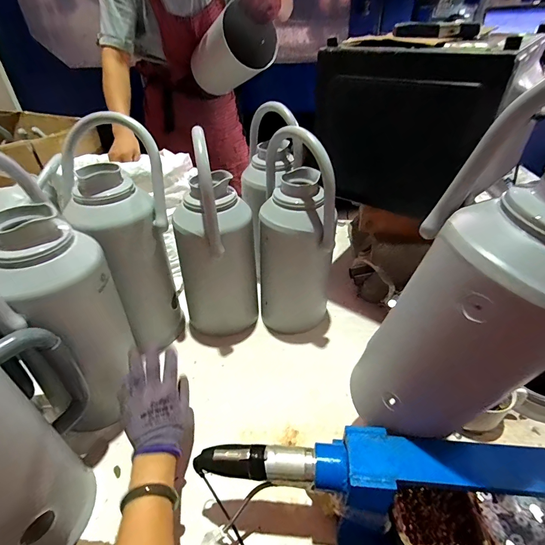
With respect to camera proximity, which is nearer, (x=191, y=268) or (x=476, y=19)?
(x=191, y=268)

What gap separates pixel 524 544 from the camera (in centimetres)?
42.8

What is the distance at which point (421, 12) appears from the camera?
1.443 meters

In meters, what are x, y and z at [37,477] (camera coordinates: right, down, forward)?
(-0.283, 0.247, 0.396)

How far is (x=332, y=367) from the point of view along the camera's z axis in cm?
69.7

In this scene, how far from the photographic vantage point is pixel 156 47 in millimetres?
1044

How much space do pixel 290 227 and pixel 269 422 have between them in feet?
1.195

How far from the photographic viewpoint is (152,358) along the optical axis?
0.533 meters

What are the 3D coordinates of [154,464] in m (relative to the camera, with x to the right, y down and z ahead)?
(-0.160, 0.261, 0.446)

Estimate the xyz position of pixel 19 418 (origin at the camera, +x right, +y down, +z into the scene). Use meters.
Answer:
(-0.283, 0.164, 0.369)

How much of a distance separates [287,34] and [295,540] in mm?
1900

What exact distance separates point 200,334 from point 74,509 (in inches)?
14.82

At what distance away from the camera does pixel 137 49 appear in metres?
1.042

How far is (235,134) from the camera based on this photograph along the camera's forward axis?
135.8 centimetres

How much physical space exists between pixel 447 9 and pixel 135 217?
1675mm

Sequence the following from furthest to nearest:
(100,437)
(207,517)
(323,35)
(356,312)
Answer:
(323,35) → (356,312) → (100,437) → (207,517)

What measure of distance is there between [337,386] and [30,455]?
0.493m

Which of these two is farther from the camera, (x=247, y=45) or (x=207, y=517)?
(x=247, y=45)

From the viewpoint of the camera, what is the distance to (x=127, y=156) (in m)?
0.903

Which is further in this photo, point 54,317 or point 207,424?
point 207,424

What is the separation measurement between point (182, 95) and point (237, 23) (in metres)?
0.393

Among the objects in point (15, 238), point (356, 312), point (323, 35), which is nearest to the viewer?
point (15, 238)

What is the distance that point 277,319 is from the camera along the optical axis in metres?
0.806
